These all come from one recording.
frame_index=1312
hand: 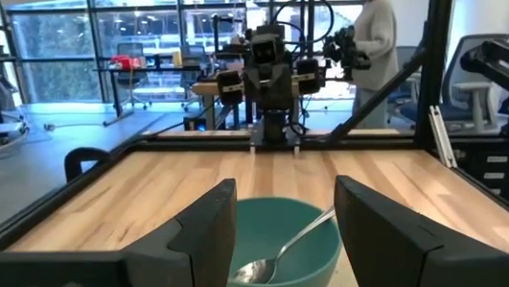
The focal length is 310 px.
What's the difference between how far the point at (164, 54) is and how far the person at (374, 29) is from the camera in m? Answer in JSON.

{"estimate_m": 2.58}

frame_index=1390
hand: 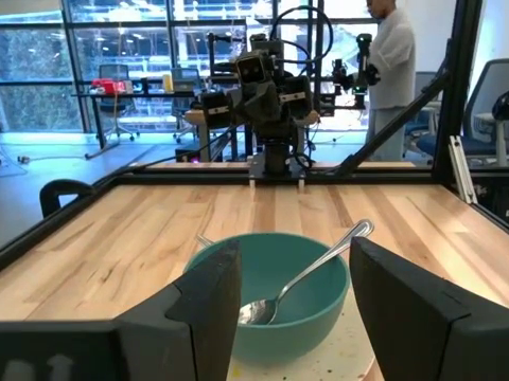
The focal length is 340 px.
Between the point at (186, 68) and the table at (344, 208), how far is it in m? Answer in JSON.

{"estimate_m": 4.12}

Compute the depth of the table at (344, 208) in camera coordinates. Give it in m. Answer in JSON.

{"estimate_m": 0.63}

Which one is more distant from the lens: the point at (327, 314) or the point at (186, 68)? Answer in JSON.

{"estimate": "point at (186, 68)"}

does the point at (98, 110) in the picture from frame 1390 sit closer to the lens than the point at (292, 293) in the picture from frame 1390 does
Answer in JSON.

{"estimate": false}

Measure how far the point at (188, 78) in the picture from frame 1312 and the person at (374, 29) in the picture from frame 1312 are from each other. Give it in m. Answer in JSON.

{"estimate_m": 3.02}

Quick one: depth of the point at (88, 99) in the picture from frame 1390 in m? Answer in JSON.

{"estimate_m": 4.50}

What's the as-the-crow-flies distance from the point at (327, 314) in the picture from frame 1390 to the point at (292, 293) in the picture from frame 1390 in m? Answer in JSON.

{"estimate_m": 0.11}

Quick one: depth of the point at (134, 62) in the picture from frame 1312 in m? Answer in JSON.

{"estimate_m": 4.29}

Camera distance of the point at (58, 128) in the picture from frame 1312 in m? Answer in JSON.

{"estimate_m": 4.26}

